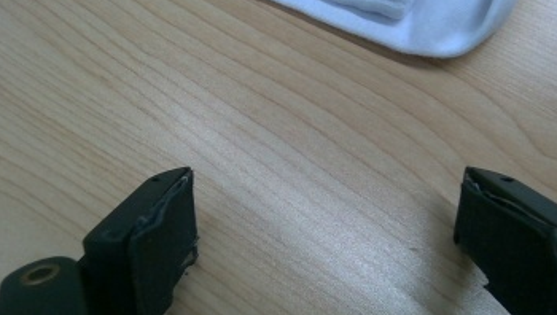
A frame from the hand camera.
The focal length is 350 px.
Weighing the point at [538, 263] against the point at [392, 253] for camera distance, the nearer is the point at [538, 263].
From the viewpoint of this photo, the point at [312, 171] is 11.3 cm away.
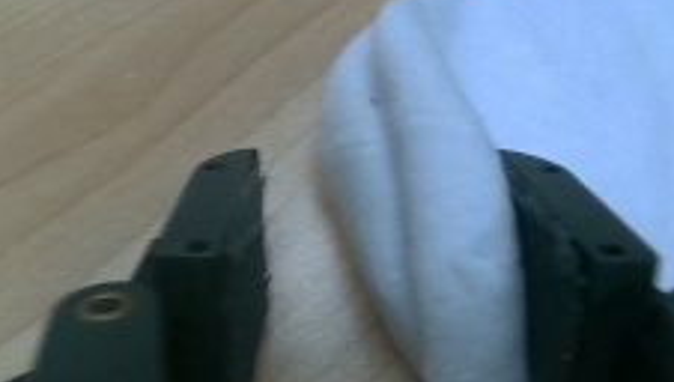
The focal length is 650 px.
Weighing the point at [144, 195] against the point at [67, 332] for camera distance, the nearer is the point at [67, 332].
From the viewpoint of this photo, the point at [7, 311] is 10.8 cm away.
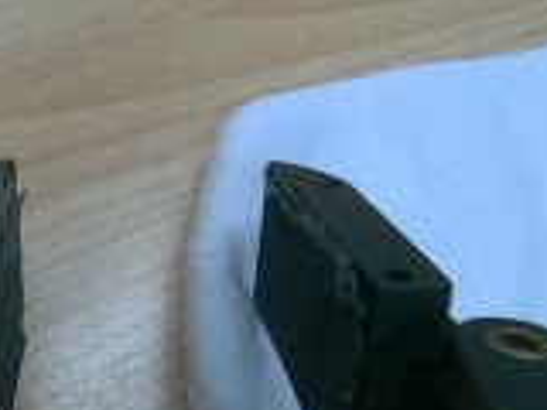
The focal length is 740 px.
Weighing the point at [165, 261] against the point at [408, 29] for camera distance, the nearer is the point at [165, 261].
From the viewpoint of this photo, the point at [350, 216] is 9.3 cm away.
